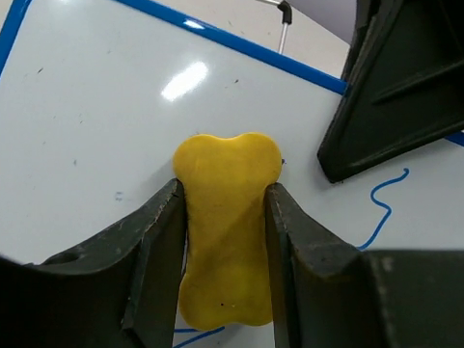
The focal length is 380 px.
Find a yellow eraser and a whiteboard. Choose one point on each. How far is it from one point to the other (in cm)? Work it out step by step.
Yellow eraser: pixel (225, 174), depth ≈ 13.6 cm
Whiteboard: pixel (100, 78), depth ≈ 14.6 cm
Gap across the image ≈ 6.1 cm
Depth gap = 14.6 − 13.6 = 1.0 cm
Distance = √(gap across the image² + depth gap²) = √(6.1² + 1.0²) = 6.2 cm
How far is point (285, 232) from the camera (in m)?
0.092
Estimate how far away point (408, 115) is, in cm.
15.1
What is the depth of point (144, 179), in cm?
15.1
